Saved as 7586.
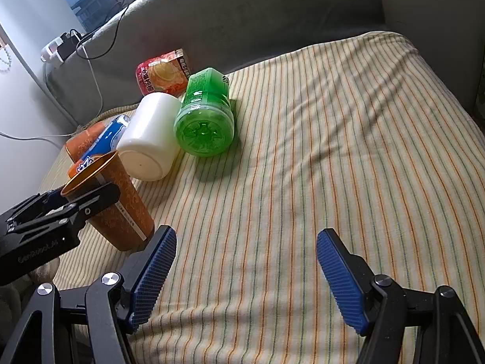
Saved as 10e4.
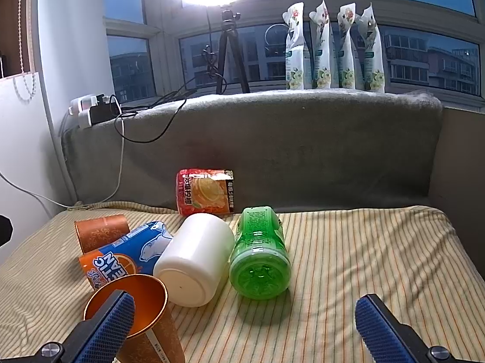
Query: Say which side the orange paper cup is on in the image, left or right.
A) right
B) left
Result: B
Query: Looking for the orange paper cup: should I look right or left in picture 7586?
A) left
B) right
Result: A
